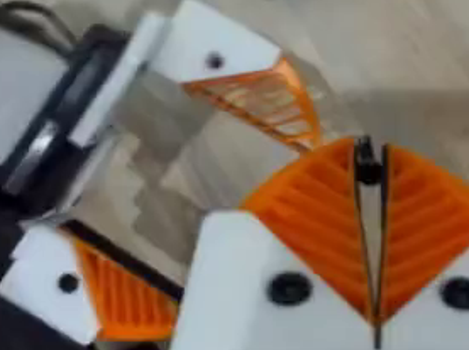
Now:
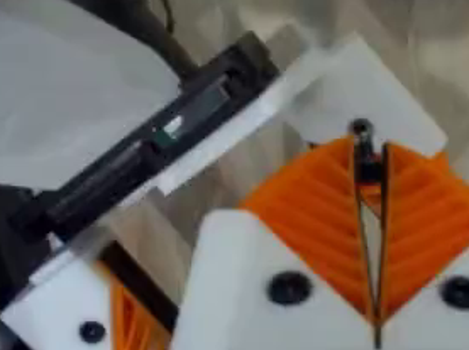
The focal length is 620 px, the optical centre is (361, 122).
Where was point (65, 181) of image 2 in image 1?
[5, 158]
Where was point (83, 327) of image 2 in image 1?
[61, 279]
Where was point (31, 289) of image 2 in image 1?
[14, 263]
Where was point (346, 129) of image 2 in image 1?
[201, 65]
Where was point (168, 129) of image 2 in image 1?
[69, 98]
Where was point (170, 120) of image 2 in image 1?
[67, 91]
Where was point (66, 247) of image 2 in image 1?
[28, 227]
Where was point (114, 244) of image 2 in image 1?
[68, 220]
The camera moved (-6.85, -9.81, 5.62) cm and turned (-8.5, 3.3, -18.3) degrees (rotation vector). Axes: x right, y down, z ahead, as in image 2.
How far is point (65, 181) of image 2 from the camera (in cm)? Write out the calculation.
Match in image 1: (5, 158)
Lens distortion: small
With the camera's turn undone = (5, 158) rotated by (8.5, -3.3, 18.3) degrees = (-28, -59)
Parallax in y = -59 − 181 = -240 px
Pixels from centre = -59 − 122 = -181 px
Depth = (focal length × move down − pixels from centre × move ahead) / parallax = (620 × (-9.81) − (-181) × 5.62) / (-240) = (-6082.2 − (-1017.22)) / (-240) = -5064.98 / (-240) = 21.1 cm
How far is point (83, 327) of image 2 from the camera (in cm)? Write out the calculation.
Match in image 1: (61, 279)
Lens distortion: small
With the camera's turn undone = (61, 279) rotated by (8.5, -3.3, 18.3) degrees = (0, 80)
Parallax in y = 80 − 327 = -247 px
Pixels from centre = 80 − 122 = -42 px
Depth = (focal length × move down − pixels from centre × move ahead) / parallax = (620 × (-9.81) − (-42) × 5.62) / (-247) = (-6082.2 − (-236.04)) / (-247) = -5846.16 / (-247) = 23.7 cm
